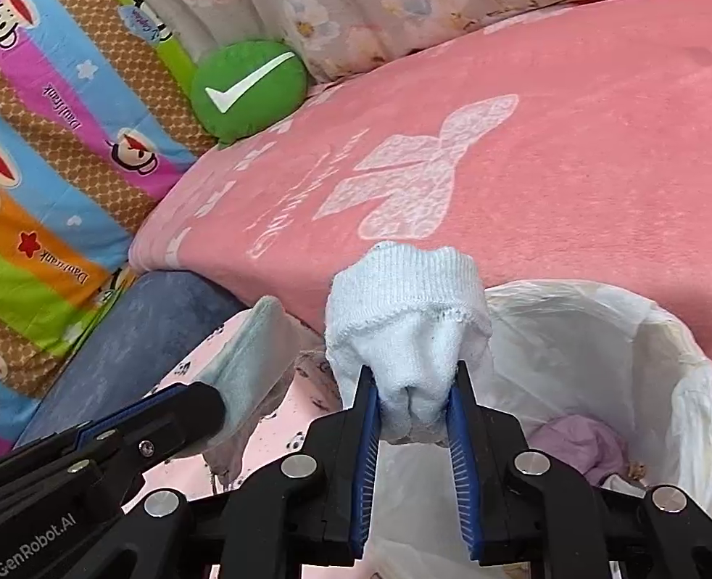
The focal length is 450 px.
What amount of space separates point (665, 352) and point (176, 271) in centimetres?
92.8

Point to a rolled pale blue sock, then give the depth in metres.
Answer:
(410,308), 0.110 metres

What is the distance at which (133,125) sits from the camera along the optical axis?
1.081 metres

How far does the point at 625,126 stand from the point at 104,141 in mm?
1173

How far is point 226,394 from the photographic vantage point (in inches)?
6.14

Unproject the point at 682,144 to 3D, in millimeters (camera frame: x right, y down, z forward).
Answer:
(276, -125, 296)

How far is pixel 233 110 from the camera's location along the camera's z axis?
118.4 cm

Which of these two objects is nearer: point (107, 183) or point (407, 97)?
point (407, 97)

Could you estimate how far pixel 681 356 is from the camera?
21.4 centimetres

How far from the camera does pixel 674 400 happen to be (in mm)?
206

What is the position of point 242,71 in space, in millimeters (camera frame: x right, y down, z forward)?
(-343, -618, 1162)

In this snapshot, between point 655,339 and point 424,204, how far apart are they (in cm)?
27.1

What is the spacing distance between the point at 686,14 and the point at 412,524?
0.706 meters

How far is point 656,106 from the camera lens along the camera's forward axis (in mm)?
342

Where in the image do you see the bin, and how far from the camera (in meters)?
(686, 351), 0.210 meters

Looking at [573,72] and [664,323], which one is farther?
[573,72]

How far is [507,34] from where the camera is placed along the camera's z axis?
69.1 cm

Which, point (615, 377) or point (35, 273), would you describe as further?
point (35, 273)

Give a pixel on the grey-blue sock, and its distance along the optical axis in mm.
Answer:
[258, 351], 163 mm

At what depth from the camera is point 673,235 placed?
0.253 metres
